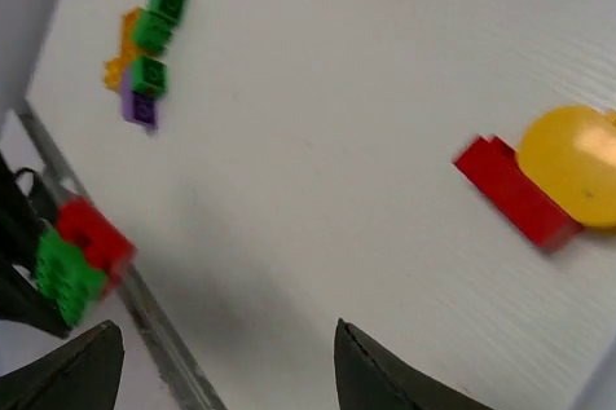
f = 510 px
<question>I'm aiming for the green brick at (x=167, y=1): left or right from here?</question>
<answer>Left</answer>
<question>Estimate depth: the green brick at (x=167, y=1). Answer in centimeters.</question>
<answer>About 47.1 centimeters</answer>
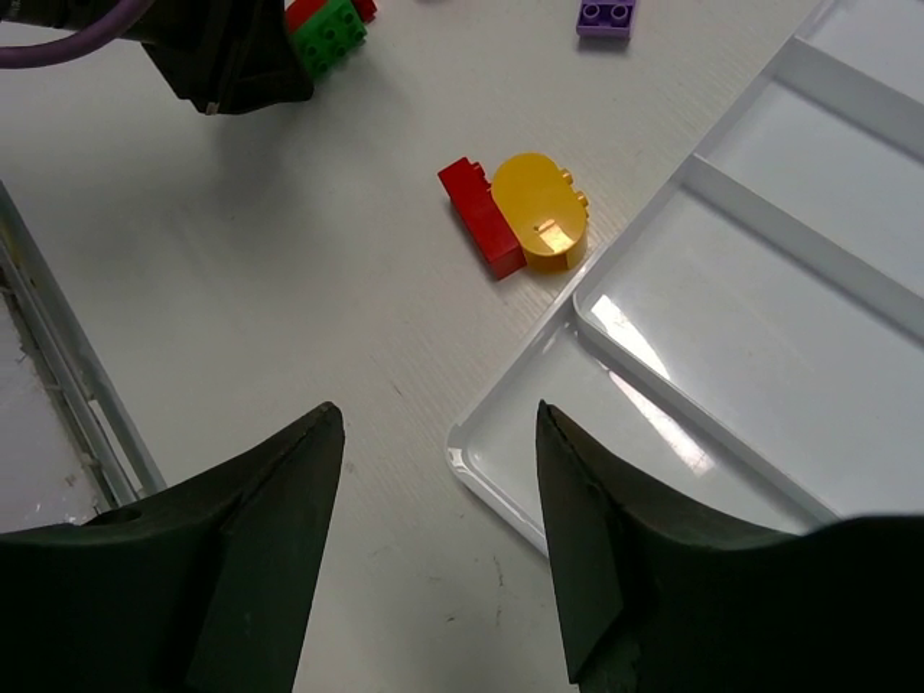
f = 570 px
<question>I'm aiming for the green brick at (x=335, y=29): left or right from here?</question>
<answer>Left</answer>
<question>Estimate depth: the green brick at (x=335, y=29). Answer in centimeters.</question>
<answer>About 36.4 centimeters</answer>
